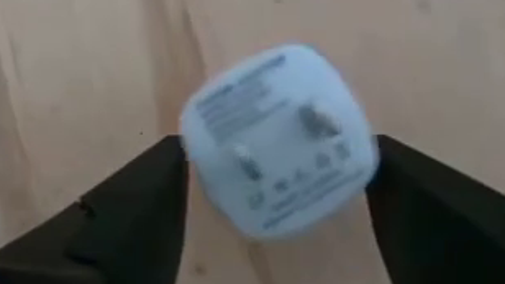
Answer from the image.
[request] How wide should I open the fingers to get around the white-topped block @ column 254, row 102? Reply in plain English.
[reply] Looks like 31mm.
[request] Width of the small block @ column 279, row 143 please. Reply in plain English.
[reply] Best guess: 31mm.
[request] Say how far the white-topped block @ column 254, row 102 is from the small block @ column 279, row 143. Reply in plain English.
[reply] approx 8mm
